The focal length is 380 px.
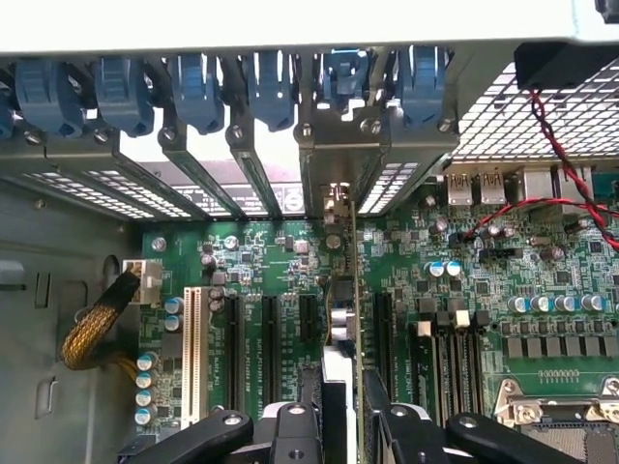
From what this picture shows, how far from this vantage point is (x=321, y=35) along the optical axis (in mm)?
71

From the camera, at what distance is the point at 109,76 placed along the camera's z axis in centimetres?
9.9

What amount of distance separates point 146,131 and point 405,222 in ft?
0.496

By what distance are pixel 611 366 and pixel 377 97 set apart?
0.206 metres

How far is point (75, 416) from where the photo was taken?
168mm

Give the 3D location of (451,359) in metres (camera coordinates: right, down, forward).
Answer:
(0.077, 0.066, 0.205)

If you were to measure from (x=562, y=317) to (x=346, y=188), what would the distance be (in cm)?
15.1

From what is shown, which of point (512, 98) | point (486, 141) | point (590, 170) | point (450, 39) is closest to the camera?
point (450, 39)

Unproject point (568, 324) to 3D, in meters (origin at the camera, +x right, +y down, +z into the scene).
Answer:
(0.144, 0.049, 0.209)

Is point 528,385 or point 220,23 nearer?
point 220,23

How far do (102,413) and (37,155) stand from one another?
0.136 meters

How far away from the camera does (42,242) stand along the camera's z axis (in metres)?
0.150

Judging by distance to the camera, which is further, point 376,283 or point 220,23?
point 376,283

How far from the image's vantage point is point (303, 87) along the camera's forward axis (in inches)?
4.39

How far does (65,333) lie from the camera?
163 millimetres

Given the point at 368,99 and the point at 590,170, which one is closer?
the point at 368,99

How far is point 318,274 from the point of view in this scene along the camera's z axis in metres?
0.215

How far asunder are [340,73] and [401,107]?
0.064 feet

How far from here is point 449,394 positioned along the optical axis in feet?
0.665

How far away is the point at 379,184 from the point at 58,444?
6.69 inches

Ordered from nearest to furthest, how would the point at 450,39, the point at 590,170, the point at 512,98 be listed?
1. the point at 450,39
2. the point at 512,98
3. the point at 590,170

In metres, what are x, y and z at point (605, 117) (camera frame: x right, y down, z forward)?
(0.112, -0.045, 0.142)

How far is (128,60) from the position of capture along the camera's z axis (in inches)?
3.85
